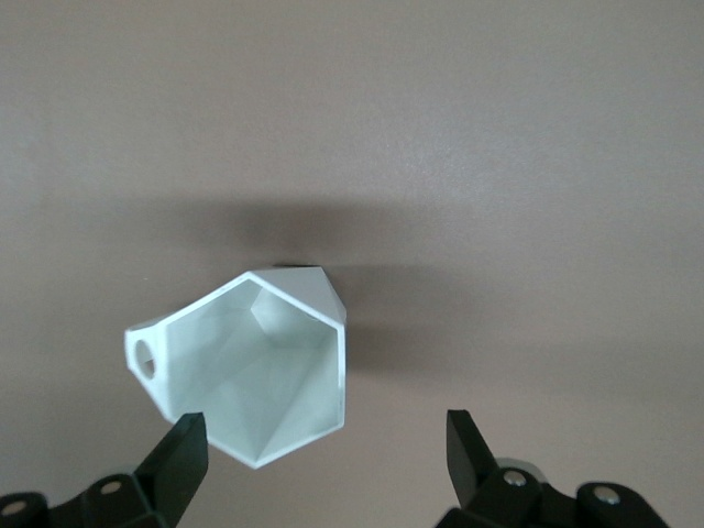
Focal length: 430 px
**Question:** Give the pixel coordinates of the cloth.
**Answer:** not visible

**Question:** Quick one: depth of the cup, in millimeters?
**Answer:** 246 millimeters

